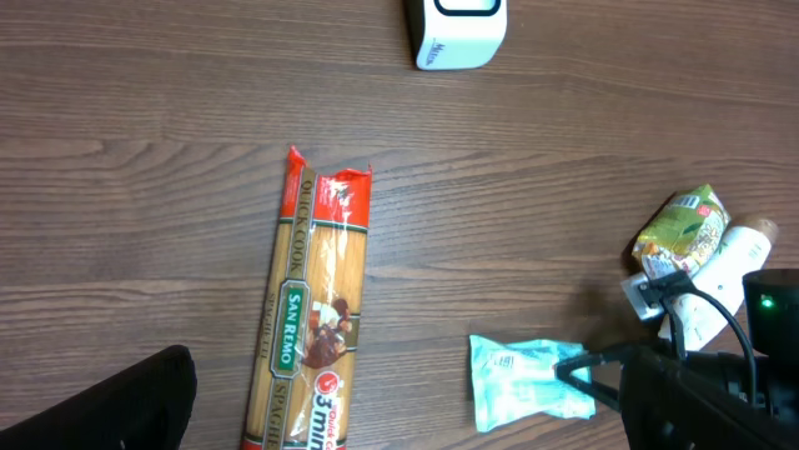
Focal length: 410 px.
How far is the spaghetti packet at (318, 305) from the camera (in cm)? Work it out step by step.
True size ≈ 8.0 cm
Edge pixels: (266, 298), (359, 311)
Size in the image = √((359 - 266)² + (311 - 298)²) = 94 px
Distance from the camera = focal length · true size / size in the image = 410 · 8.0 / 94 = 34.9 cm
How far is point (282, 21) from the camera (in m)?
0.41
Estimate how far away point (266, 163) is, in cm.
38.6
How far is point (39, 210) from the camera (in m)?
0.33
